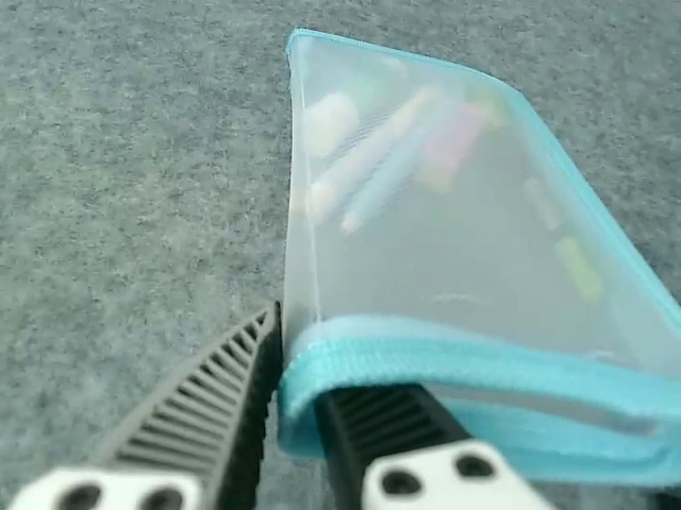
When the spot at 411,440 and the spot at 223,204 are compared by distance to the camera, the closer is the spot at 411,440.
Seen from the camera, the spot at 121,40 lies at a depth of 29.4 cm.
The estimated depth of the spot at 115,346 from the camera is 20.1 cm.
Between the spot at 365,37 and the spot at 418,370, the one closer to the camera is the spot at 418,370.
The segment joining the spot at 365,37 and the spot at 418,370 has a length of 27.4 cm.
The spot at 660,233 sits 24.3 cm from the camera.
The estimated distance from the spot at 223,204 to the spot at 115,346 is 8.3 cm.
